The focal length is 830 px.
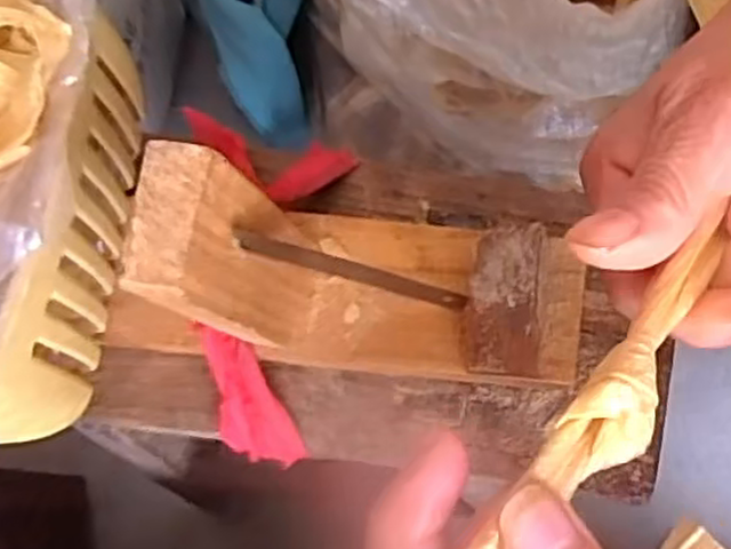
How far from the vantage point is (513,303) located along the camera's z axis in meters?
0.306

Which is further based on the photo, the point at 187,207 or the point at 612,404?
the point at 187,207

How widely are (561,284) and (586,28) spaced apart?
0.152m

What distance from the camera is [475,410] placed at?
330 millimetres

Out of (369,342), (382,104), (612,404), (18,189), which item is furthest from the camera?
(382,104)

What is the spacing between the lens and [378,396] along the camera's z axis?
1.124 ft

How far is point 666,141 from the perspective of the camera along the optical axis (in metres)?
0.206

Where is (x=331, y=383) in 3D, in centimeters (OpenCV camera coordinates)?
(-1.2, 4.5, 34.9)

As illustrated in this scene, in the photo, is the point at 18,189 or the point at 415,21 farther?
the point at 415,21

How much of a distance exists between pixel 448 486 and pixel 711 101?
0.388ft

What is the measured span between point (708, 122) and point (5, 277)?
0.202m

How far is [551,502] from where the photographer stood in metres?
0.167

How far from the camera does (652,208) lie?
196mm

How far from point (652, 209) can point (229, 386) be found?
0.640 feet

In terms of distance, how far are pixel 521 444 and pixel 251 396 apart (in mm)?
108

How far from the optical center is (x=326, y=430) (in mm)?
345

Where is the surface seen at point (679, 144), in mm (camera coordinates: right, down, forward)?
(81, -34, 203)

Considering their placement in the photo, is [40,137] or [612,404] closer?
[612,404]

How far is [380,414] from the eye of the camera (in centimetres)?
34.1

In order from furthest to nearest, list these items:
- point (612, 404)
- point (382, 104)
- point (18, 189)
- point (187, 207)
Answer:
point (382, 104) → point (18, 189) → point (187, 207) → point (612, 404)

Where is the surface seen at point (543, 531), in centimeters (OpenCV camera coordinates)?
(3.6, 5.3, 16.4)

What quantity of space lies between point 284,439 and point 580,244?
189 mm

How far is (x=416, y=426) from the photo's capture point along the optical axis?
33.5cm
